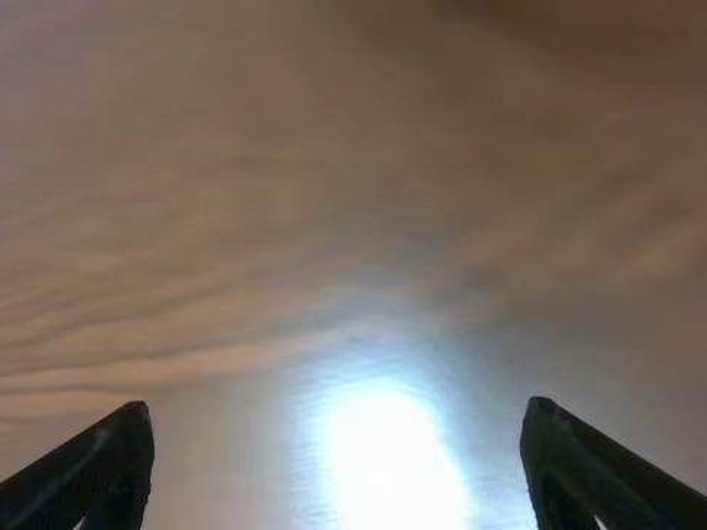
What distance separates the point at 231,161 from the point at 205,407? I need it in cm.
13.8 centimetres
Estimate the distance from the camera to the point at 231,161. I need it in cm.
23.7 centimetres
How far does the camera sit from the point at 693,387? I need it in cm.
21.1 centimetres
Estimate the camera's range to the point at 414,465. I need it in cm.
24.6 centimetres
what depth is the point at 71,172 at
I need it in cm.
25.8 centimetres
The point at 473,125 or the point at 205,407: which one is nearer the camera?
The point at 473,125
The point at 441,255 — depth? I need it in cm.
22.3 centimetres
